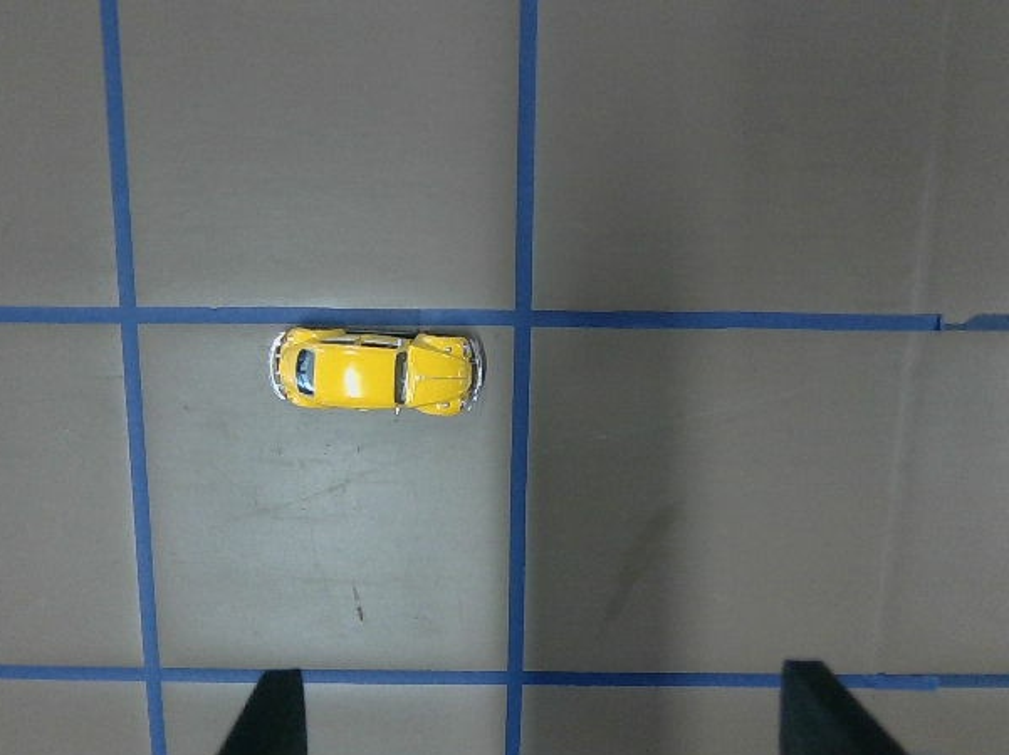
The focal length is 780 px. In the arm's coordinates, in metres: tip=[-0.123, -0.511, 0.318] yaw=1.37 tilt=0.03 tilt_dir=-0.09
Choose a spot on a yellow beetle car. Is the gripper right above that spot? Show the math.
Yellow beetle car: pixel (428, 373)
Going straight down, the gripper lands at: (498, 423)
Offset right in the image: about -0.040 m
Offset up in the image: about 0.036 m
Image right, in the arm's axes = (cos(yaw), sin(yaw)) = (cos(1.37), sin(1.37)) = (0.199, 0.980)
Image up, in the arm's axes = (-sin(yaw), cos(yaw)) = (-0.980, 0.199)
Move = offset right * image right + offset up * image up = -0.040 * (0.199, 0.980) + 0.036 * (-0.980, 0.199) = (-0.043, -0.032) m
Target = tip + move = (-0.123, -0.511) + (-0.043, -0.032) = (-0.166, -0.543) m
Length of the move = sqrt((-0.043)^2 + (-0.032)^2) = 0.054 m
Lined up (within 0.02 m)? 0.054 >= 0.02, so no
